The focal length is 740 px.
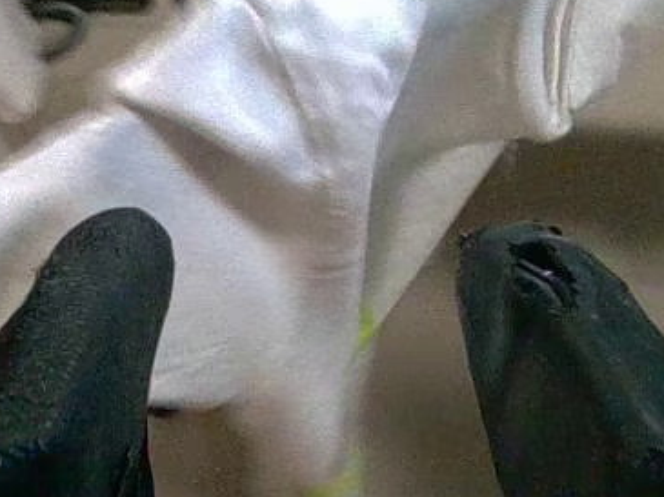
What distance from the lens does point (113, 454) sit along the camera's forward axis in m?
0.069

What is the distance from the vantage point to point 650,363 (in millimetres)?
72

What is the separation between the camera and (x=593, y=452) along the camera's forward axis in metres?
0.069

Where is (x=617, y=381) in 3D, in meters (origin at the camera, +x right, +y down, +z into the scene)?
(0.025, 0.012, 0.069)

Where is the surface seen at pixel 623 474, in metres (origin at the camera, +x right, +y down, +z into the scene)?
(0.024, 0.018, 0.065)

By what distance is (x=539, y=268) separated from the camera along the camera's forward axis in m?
0.085

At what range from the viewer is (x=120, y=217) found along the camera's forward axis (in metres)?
0.096

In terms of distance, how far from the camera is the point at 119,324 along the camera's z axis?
0.239ft

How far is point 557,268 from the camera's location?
3.32 inches

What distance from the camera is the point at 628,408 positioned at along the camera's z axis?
0.067 meters

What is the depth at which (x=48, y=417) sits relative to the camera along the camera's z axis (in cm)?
5.9
